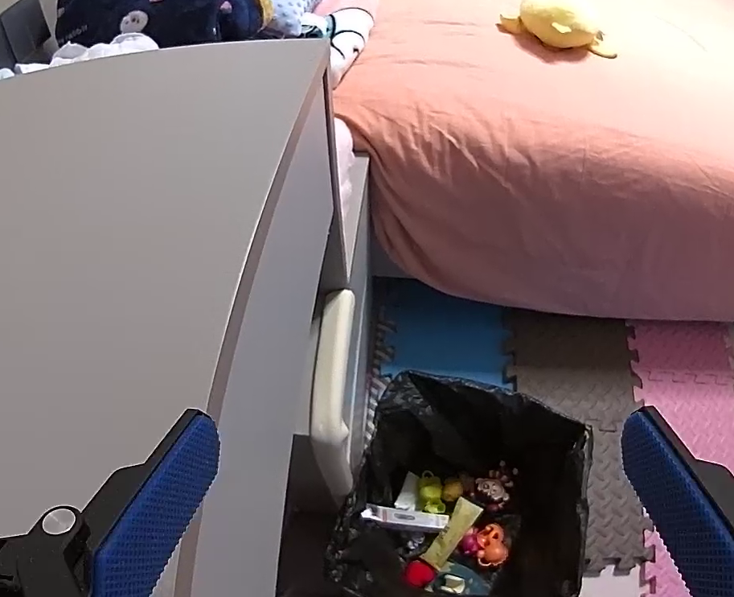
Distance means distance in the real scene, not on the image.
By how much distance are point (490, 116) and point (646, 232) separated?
1.200ft

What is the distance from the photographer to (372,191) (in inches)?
32.41

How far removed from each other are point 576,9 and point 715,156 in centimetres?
43.8

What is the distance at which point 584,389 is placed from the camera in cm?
96.7

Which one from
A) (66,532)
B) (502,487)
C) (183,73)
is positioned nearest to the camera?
(66,532)

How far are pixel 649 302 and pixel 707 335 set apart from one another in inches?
9.86

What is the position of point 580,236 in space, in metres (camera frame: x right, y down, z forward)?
(0.384, -0.112, 0.839)

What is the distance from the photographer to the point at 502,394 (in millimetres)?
738

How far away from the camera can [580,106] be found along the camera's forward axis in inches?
31.45

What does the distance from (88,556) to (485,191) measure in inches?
31.42

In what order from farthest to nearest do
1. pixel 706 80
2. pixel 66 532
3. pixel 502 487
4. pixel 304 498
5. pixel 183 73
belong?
pixel 706 80, pixel 502 487, pixel 304 498, pixel 183 73, pixel 66 532

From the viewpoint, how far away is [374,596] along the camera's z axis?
600 mm

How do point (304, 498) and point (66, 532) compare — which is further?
point (304, 498)

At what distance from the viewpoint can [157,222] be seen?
24.5cm

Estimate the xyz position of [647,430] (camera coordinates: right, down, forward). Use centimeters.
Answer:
(6.0, 2.9, 9.3)

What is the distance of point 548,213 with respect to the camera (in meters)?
0.810

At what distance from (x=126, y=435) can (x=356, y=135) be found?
0.667m

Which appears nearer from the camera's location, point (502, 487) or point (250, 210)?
point (250, 210)

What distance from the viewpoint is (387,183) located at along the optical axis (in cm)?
80.5

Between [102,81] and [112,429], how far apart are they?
0.311 metres

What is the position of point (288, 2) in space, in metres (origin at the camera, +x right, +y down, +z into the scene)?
(-0.149, -0.505, 0.744)

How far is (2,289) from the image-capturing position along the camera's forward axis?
22.3cm
